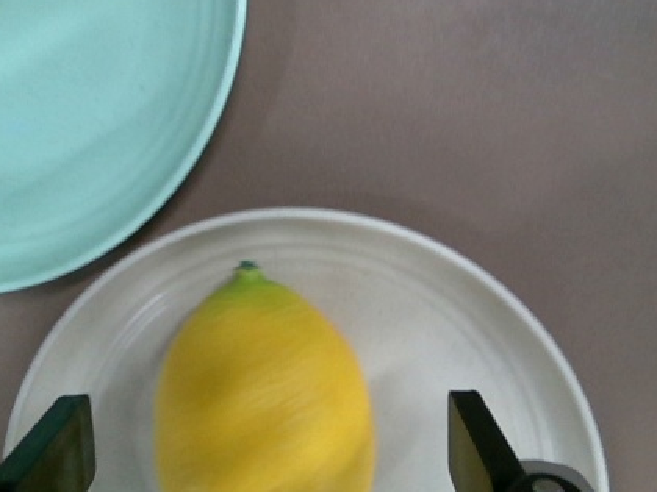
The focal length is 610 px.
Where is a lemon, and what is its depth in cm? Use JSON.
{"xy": [265, 422], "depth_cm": 17.2}
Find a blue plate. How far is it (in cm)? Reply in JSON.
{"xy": [63, 125], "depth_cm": 21.1}
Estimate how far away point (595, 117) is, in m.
0.199
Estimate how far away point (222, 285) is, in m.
0.202
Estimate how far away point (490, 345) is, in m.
0.195
